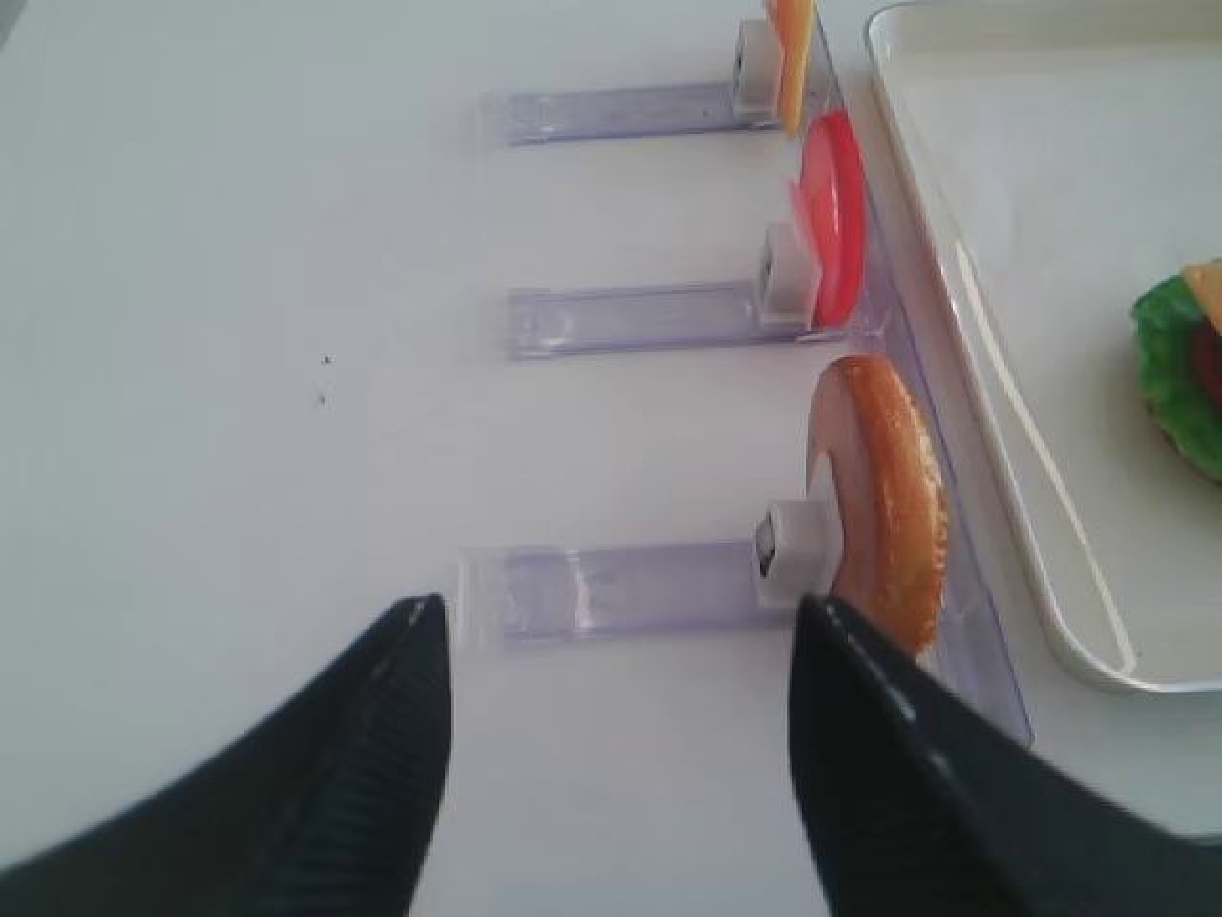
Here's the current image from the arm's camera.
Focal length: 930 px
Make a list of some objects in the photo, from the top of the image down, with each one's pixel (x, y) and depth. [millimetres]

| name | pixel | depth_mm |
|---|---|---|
| orange toy cheese slice | [795, 42] | 422 |
| white tray | [1062, 161] | 455 |
| red toy tomato slice | [829, 195] | 350 |
| brown toy bun | [875, 438] | 258 |

